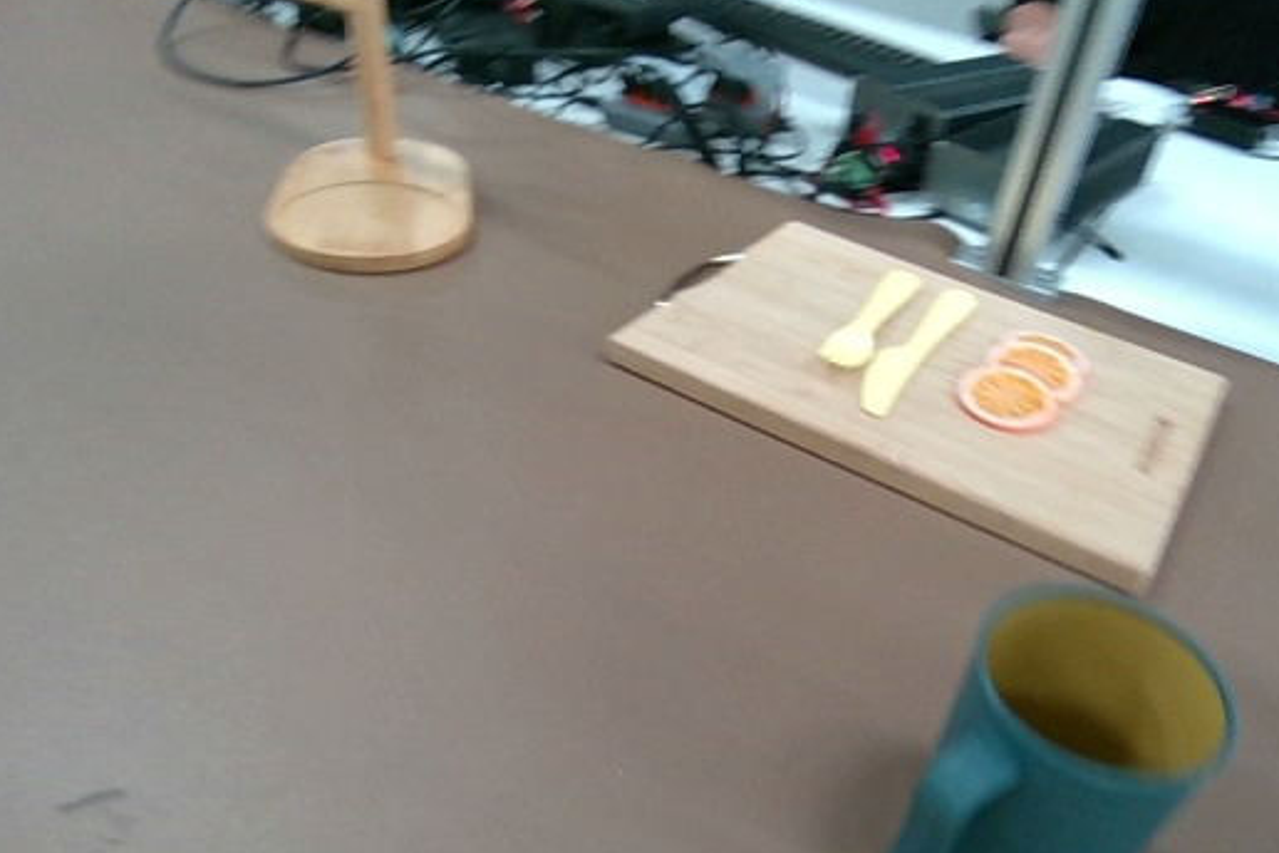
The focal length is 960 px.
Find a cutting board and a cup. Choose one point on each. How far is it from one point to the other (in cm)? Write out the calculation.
Cutting board: pixel (1084, 492), depth: about 51.6 cm
Cup: pixel (1089, 722), depth: about 34.3 cm
Difference across the image: about 11.7 cm
Depth difference = 51.6 - 34.3 = 17.3 cm
Distance = sqrt(difference across the image^2 + depth difference^2) = sqrt(11.7^2 + 17.3^2) = 20.9 cm
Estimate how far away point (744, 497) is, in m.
0.506
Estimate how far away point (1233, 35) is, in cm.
131.6
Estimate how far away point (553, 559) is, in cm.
45.5
